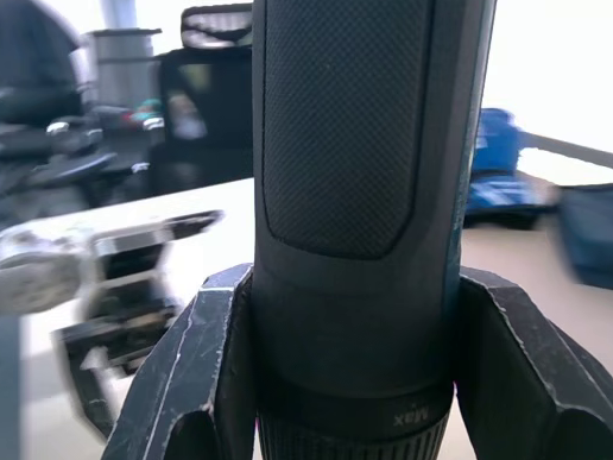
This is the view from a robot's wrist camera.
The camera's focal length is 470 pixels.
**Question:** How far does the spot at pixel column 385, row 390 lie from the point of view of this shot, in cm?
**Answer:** 7.4

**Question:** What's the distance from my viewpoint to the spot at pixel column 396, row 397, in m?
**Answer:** 0.075

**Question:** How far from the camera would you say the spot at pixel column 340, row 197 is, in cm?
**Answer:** 6.5

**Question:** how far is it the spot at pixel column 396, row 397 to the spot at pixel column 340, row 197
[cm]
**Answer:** 3.4

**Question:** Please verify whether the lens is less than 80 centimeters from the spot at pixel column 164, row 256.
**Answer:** yes

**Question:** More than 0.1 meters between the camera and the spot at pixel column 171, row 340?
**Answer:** no

